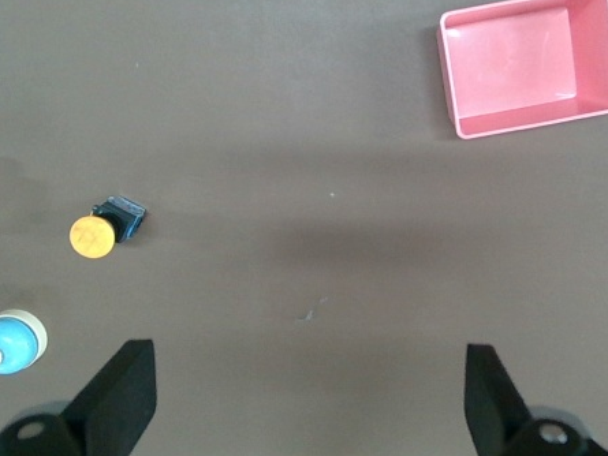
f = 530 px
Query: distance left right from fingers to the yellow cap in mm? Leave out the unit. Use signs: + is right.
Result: -213
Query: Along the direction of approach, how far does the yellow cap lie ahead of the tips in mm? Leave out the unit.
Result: 300
